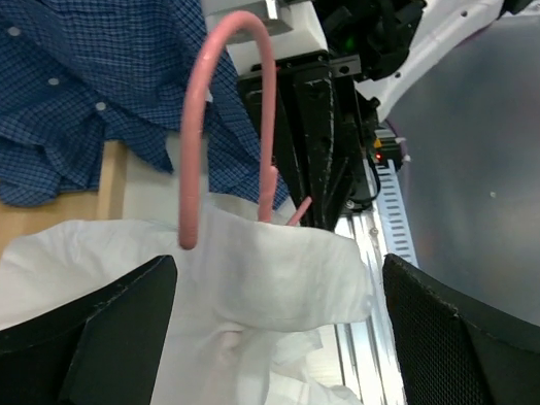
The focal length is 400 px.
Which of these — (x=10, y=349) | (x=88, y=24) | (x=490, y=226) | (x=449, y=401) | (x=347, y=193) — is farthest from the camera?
(x=490, y=226)

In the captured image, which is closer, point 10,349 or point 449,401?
point 10,349

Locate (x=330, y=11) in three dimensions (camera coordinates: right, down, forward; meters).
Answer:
(0.043, -0.136, 0.290)

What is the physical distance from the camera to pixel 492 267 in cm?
56.4

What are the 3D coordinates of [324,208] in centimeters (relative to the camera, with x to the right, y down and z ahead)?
(3.6, 0.4, 26.5)

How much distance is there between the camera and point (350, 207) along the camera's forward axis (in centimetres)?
58.6

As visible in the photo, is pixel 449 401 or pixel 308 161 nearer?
pixel 449 401

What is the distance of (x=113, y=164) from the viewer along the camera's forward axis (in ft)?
1.855

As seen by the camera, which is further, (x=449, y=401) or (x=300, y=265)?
(x=300, y=265)

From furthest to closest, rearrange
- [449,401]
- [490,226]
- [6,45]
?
[490,226]
[6,45]
[449,401]

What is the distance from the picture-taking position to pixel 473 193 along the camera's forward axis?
608 mm

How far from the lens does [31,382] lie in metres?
0.064

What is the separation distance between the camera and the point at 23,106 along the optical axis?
529 mm

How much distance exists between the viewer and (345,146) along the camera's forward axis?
287 millimetres

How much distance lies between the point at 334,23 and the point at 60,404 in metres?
0.288

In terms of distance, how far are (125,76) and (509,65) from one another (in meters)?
0.638

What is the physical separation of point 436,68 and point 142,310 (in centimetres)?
71.6

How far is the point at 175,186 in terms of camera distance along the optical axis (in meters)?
0.606

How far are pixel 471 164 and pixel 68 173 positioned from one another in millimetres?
602

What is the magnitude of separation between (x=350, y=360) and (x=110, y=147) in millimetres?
438

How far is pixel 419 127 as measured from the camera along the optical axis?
0.651m

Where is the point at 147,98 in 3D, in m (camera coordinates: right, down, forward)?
(-0.167, -0.142, 0.553)

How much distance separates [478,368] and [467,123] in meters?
0.665
